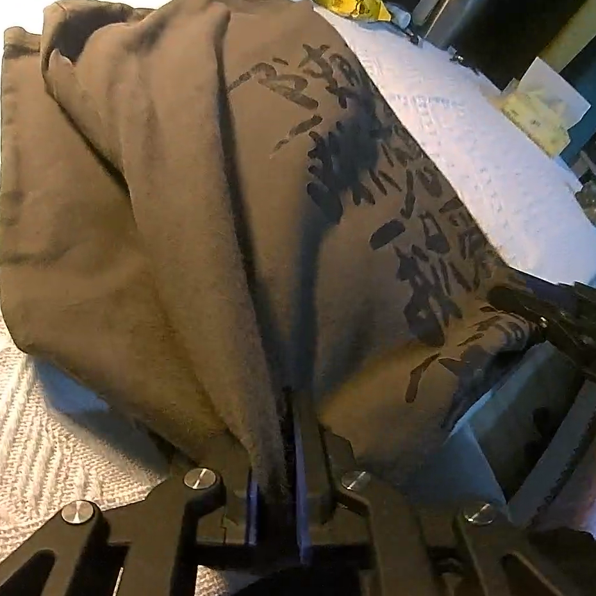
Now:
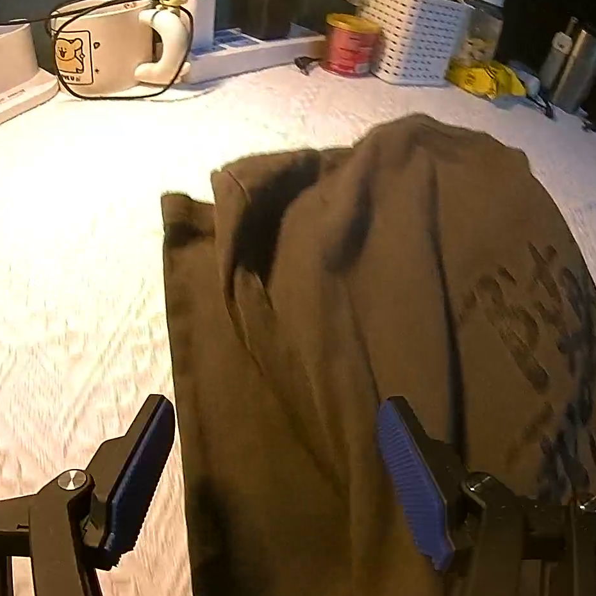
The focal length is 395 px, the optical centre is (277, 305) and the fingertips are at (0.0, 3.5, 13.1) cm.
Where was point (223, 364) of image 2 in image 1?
[40, 117]
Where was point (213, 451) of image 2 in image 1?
[25, 165]
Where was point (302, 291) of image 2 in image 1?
[100, 64]
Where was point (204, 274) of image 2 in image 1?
[32, 72]
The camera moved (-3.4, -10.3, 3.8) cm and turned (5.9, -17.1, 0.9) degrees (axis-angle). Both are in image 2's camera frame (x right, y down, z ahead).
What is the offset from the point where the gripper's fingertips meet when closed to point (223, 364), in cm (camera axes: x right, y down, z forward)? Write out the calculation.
In image 1: (40, 117)
Lens distortion: too large to triangulate
Estimated depth ~ 16.2 cm
Right of the camera = (x - centre x) * depth / focal length = (223 - 277) * 16.2 / 395 = -2.2 cm
Down from the camera = (y - centre y) * depth / focal length = (364 - 305) * 16.2 / 395 = 2.4 cm
Offset = (right, down, depth) - fingertips = (-2.2, 2.4, 16.2) - (0.0, 3.5, 13.1) = (-2.2, -1.1, 3.1) cm
If I closed now, would that point be between the fingertips? no
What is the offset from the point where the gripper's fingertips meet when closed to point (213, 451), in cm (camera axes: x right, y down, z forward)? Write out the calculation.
In image 1: (25, 165)
Lens distortion: too large to triangulate
Estimated depth ~ 14.2 cm
Right of the camera ~ -2.4 cm
Down from the camera ~ 5.6 cm
Offset = (right, down, depth) - fingertips = (-2.4, 5.6, 14.2) - (0.0, 3.5, 13.1) = (-2.4, 2.1, 1.1) cm
If I closed now, would that point be between the fingertips? no
